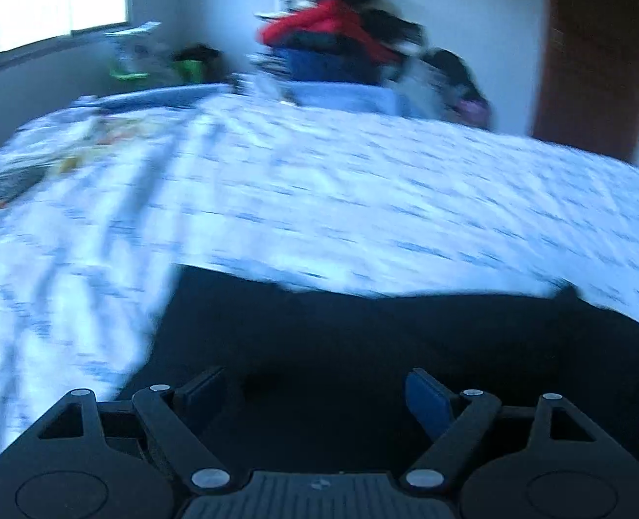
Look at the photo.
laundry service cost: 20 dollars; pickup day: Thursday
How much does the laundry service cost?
The laundry service costs 20 dollars.

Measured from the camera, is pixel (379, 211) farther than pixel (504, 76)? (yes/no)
no

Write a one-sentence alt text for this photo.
A black cloth lies on a bed with a blue and white patterned cover, seen from just behind a dark gripper, with a pile of clothes in the background.

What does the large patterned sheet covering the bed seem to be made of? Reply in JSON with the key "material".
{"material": "fabric"}

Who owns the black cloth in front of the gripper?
Can't tell from the photo.

